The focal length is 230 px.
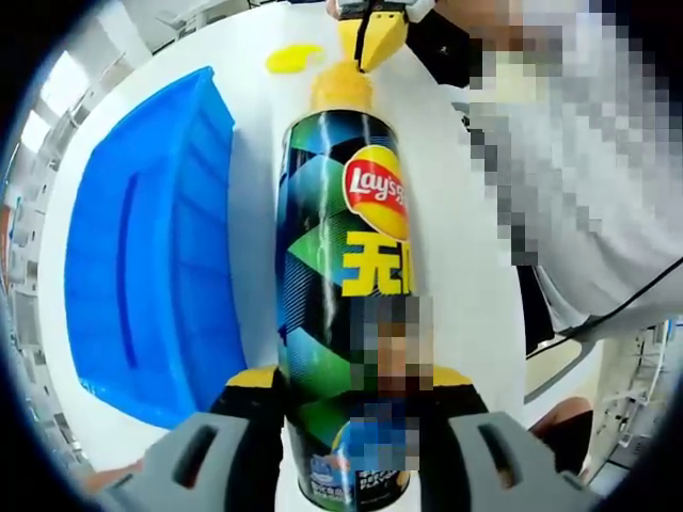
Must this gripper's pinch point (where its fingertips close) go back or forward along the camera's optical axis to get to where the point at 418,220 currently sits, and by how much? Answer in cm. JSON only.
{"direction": "forward", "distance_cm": 2.8}

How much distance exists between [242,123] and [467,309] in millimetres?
250

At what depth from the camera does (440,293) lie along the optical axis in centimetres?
14.3

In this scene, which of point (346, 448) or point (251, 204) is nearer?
point (346, 448)

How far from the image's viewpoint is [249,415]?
60 millimetres

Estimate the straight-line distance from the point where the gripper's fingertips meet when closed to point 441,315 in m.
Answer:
0.07

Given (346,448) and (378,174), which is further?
(378,174)

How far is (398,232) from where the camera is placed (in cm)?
9.0

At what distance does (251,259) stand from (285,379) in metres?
0.09

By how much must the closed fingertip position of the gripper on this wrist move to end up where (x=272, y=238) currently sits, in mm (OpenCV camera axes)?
(-50, -66, 25)

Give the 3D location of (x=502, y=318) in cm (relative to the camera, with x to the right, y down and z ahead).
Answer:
(11.7, 4.4, 14.0)

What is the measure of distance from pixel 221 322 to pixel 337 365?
0.296ft

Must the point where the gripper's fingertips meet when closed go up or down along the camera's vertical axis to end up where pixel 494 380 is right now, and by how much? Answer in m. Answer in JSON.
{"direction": "down", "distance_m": 0.043}

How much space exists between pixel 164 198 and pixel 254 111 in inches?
5.94

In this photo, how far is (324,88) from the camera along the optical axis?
103mm

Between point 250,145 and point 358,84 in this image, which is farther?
point 250,145

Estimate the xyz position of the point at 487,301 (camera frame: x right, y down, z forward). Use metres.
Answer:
(0.102, 0.030, 0.142)

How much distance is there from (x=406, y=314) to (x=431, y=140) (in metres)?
0.16

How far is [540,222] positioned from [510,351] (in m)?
0.14

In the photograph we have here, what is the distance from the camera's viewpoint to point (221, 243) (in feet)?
0.46

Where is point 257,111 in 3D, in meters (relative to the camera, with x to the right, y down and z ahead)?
(-0.089, -0.145, 0.171)

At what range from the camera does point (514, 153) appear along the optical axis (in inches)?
7.13

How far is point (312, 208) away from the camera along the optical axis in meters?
0.08

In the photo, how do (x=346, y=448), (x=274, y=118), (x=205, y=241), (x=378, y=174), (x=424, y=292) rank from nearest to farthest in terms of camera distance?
(x=346, y=448) < (x=378, y=174) < (x=205, y=241) < (x=424, y=292) < (x=274, y=118)

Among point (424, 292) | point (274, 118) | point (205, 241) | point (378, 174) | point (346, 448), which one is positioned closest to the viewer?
point (346, 448)

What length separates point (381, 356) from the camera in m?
0.07

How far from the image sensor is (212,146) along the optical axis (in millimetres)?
130
